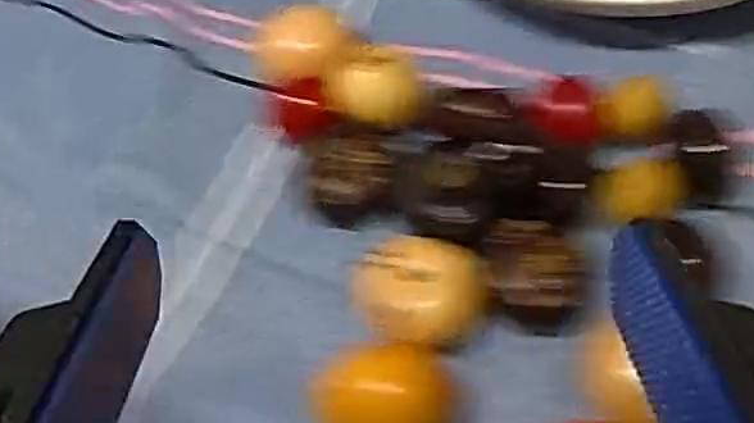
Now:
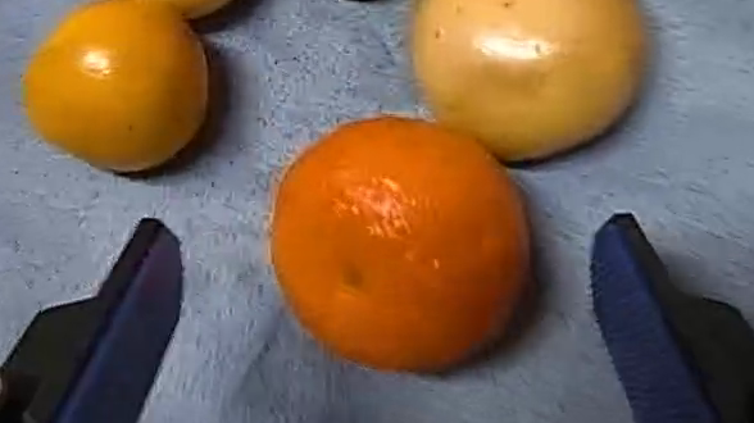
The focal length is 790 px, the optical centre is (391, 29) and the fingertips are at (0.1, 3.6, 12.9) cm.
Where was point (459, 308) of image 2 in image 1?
out of view
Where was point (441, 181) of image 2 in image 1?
out of view
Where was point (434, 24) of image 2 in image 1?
[597, 357]
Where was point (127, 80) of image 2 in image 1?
[409, 398]
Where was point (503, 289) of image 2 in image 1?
out of view
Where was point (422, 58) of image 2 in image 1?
[591, 378]
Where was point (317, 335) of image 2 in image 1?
out of view
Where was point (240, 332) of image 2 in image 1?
out of view
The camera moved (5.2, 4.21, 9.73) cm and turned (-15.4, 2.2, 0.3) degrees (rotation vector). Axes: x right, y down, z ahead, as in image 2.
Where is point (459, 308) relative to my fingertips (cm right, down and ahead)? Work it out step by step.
In image 1: out of view, so can't triangulate
Depth ≈ 11.8 cm
Right of the camera ≈ 1.1 cm
Down from the camera ≈ 4.4 cm
Offset = (right, down, depth) - fingertips = (1.1, 4.4, 11.8) - (0.1, 3.6, 12.9) = (1.0, 0.8, -1.1) cm
Would closing now pinch that exact spot? yes
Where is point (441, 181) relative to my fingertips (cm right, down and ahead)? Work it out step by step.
In image 1: out of view, so can't triangulate
Depth ≈ 12.3 cm
Right of the camera = (x - centre x) · depth / focal length = (441 - 391) · 12.3 / 790 = 0.8 cm
Down from the camera = (y - centre y) · depth / focal length = (181 - 29) · 12.3 / 790 = 2.4 cm
Offset = (right, down, depth) - fingertips = (0.8, 2.4, 12.3) - (0.1, 3.6, 12.9) = (0.7, -1.2, -0.6) cm
Would closing now pinch that exact spot? maybe
